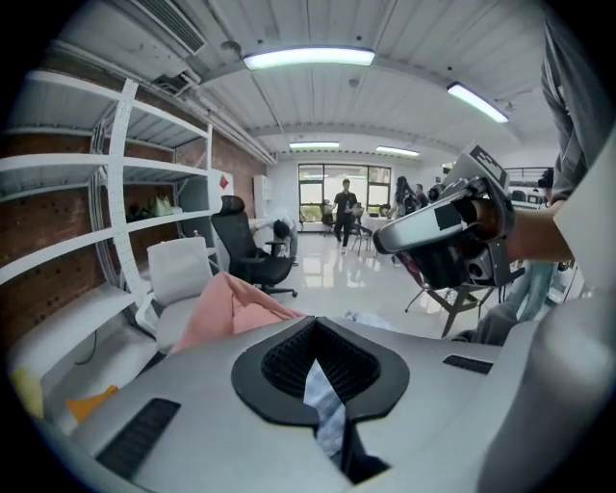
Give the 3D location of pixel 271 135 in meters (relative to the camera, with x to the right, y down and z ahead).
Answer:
(-0.932, -2.596, 2.874)

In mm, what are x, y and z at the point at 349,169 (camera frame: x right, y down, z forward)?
(1447, -2876, 5062)

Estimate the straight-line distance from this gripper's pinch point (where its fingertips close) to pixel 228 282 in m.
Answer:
0.32

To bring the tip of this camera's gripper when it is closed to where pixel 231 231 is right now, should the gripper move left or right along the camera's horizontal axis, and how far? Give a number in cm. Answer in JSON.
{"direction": "left", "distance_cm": 80.0}

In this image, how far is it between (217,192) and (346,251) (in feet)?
9.44

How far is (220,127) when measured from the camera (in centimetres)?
189.7

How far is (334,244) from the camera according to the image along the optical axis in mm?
4035

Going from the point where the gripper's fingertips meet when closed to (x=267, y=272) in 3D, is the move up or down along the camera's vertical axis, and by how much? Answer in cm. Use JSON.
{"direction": "down", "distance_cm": 19.8}

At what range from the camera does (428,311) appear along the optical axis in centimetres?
140.3

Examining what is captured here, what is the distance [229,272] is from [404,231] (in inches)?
58.01

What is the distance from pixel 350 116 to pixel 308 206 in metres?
3.36

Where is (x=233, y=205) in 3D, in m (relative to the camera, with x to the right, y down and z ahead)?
(-0.806, -0.414, 1.367)

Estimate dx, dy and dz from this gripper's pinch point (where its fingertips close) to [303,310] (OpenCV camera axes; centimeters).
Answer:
(-9.7, 67.0, 142.8)

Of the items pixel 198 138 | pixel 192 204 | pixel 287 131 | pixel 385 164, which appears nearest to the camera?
pixel 198 138

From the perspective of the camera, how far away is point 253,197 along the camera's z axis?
13.290 feet

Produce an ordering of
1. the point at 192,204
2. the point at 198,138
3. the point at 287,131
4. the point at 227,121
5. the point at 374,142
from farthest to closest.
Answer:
the point at 374,142
the point at 287,131
the point at 227,121
the point at 192,204
the point at 198,138

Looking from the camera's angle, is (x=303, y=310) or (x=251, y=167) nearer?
(x=303, y=310)

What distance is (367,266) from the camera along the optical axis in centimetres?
269.3

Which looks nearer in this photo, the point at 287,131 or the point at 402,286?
the point at 402,286

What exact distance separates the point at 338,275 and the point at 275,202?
399.1 cm

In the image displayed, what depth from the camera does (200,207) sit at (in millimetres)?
1408

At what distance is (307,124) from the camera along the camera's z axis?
2.79m

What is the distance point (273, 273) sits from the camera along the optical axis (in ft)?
4.24

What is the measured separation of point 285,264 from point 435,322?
182.5cm

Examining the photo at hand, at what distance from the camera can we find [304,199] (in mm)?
5341

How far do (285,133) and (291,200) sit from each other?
8.491ft

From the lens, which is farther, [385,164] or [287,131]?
[385,164]
